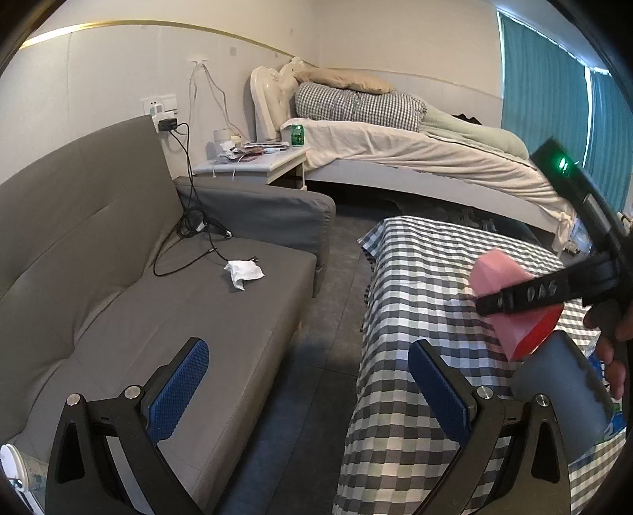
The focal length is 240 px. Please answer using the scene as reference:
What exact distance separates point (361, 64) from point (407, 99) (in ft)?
4.468

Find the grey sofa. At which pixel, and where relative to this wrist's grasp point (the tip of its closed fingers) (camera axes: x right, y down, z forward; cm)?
(119,277), offset (-51.7, -1.6, 39.4)

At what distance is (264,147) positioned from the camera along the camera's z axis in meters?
1.036

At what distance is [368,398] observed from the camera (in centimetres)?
16.4

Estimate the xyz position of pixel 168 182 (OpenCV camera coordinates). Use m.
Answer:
(-0.447, -0.284, 0.657)

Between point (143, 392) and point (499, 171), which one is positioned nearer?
point (143, 392)

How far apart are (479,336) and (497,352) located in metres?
0.026

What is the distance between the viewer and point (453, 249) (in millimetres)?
309

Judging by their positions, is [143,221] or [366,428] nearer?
[366,428]

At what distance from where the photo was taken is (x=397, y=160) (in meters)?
1.148

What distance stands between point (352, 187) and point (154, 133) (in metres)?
1.298

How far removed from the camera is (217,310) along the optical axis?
0.497 metres

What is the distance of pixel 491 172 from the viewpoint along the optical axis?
3.155ft

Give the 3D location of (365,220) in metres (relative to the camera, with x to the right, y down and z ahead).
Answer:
(0.358, -0.313, 1.446)

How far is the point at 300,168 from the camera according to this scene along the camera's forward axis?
3.968 feet

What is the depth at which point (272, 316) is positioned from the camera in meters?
0.489

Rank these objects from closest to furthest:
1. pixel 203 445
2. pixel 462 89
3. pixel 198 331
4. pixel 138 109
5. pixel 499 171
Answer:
pixel 203 445, pixel 198 331, pixel 138 109, pixel 499 171, pixel 462 89

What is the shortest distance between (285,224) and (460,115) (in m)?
2.262
